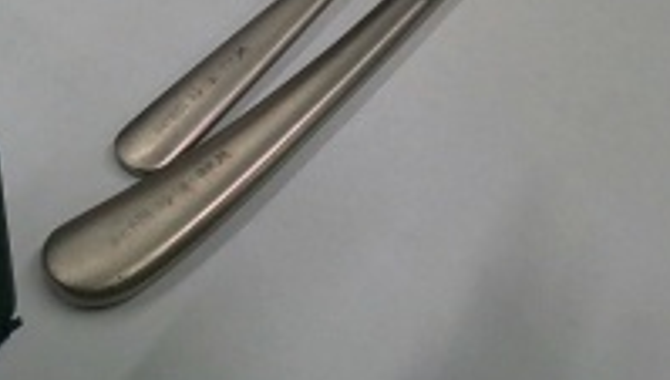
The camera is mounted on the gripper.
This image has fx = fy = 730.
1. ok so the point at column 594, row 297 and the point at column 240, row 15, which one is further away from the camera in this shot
the point at column 240, row 15
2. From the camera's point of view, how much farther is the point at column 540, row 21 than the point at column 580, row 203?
0.031m
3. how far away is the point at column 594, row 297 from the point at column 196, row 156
0.083m
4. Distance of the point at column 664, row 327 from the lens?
0.146m
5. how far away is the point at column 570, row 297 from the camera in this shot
0.147m
